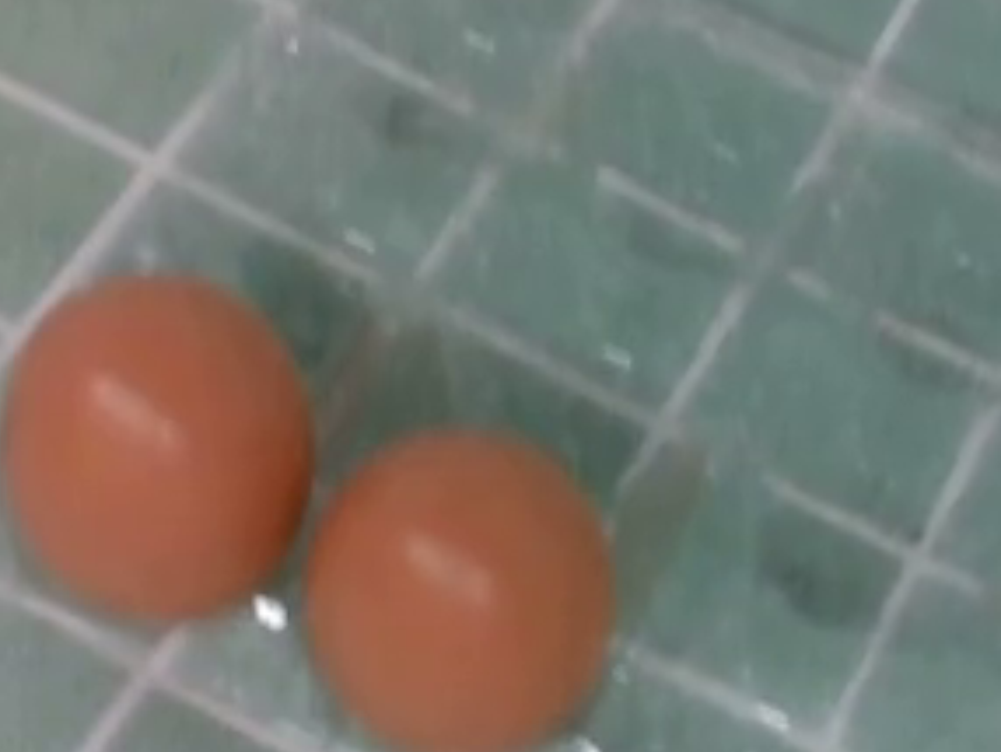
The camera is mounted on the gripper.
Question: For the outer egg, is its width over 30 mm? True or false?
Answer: true

